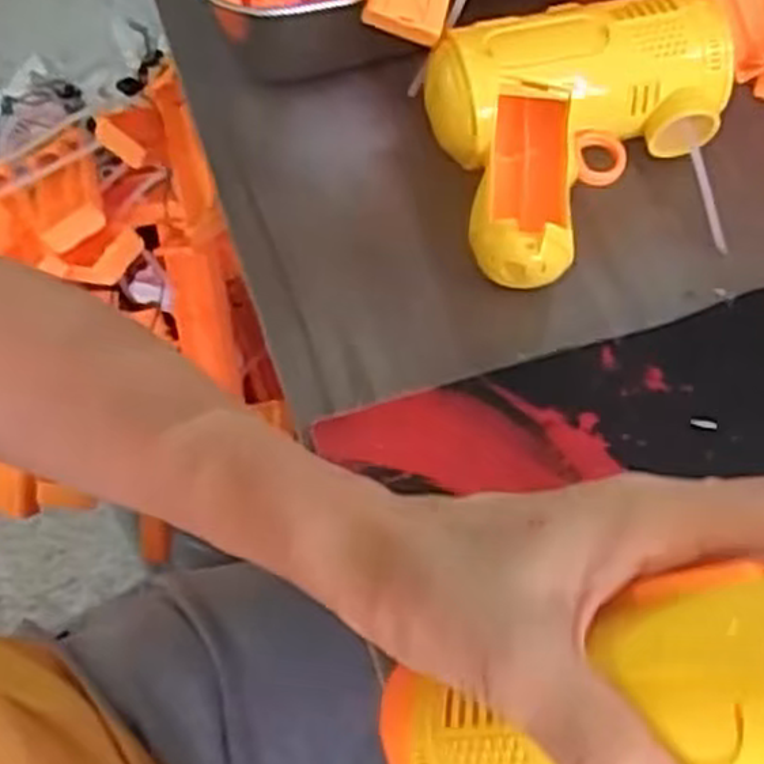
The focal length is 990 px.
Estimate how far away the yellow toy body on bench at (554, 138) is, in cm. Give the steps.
Edges: (421, 88), (733, 88)
Real size ≈ 13.5 cm
Size in the image = 733 - 421 = 312 px
Distance from the camera = focal length · real size / size in the image = 990 · 13.5 / 312 = 42.8 cm
